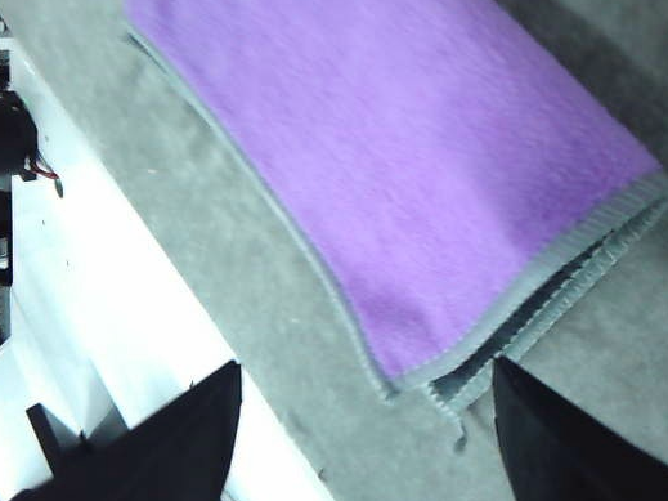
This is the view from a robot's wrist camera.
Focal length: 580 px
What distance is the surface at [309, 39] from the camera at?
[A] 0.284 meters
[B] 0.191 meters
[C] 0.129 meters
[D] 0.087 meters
[B] 0.191 meters
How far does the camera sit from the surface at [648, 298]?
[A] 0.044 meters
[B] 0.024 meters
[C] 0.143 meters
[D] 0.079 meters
[C] 0.143 meters
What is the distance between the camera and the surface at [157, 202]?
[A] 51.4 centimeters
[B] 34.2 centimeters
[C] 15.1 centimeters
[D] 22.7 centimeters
[B] 34.2 centimeters
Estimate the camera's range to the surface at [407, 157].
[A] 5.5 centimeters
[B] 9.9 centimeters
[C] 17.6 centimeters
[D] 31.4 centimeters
[C] 17.6 centimeters
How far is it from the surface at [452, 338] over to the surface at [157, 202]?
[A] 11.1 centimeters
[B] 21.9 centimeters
[B] 21.9 centimeters
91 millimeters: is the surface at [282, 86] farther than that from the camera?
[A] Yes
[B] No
[A] Yes
